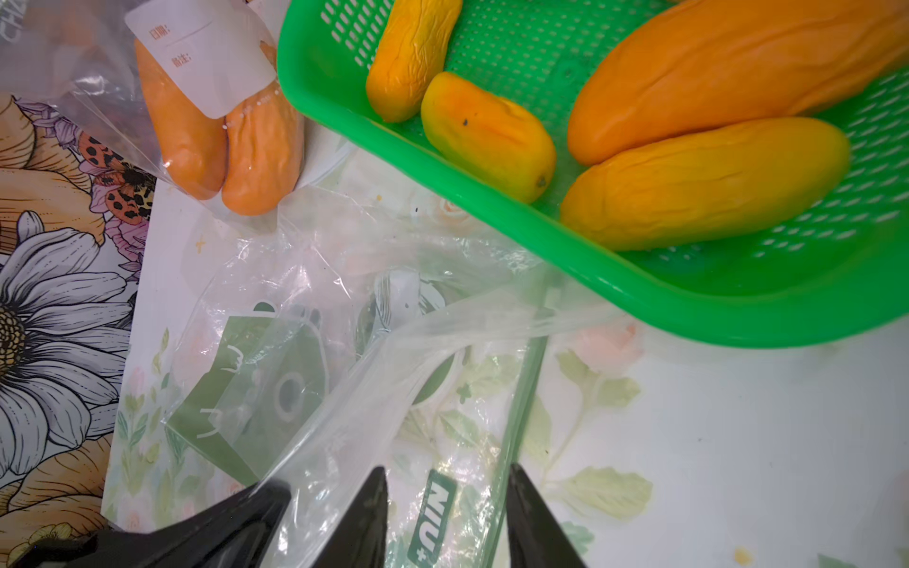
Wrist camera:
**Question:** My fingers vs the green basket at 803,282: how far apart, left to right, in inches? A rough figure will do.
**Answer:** right: 5 inches

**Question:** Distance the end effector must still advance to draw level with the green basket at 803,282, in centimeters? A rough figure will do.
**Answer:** approx. 4 centimeters

